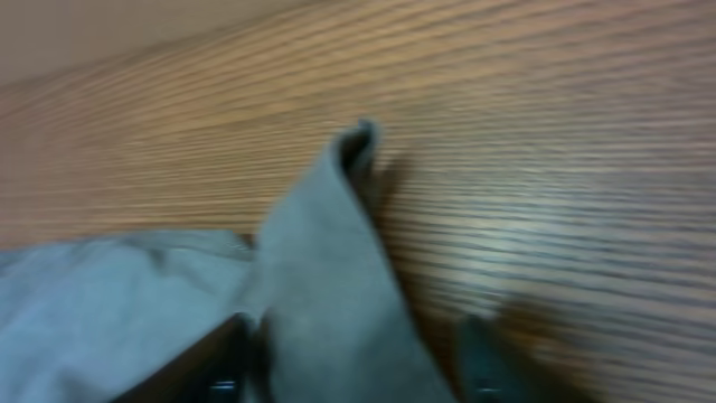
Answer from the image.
Ranking the spot at column 508, row 93 and the spot at column 241, row 208 by depth, the farther comes out as the spot at column 241, row 208.
The spot at column 518, row 325 is at a depth of 128 millimeters.
The z-distance from the camera to the spot at column 464, row 221 is 146 millimeters.
The spot at column 646, row 138 sits 129 millimeters from the camera.
The distance of the spot at column 241, row 208 from the spot at column 508, row 93 is about 142 millimeters.
The direct distance between the spot at column 464, row 221 and the spot at column 469, row 41 works out to 87 millimeters.
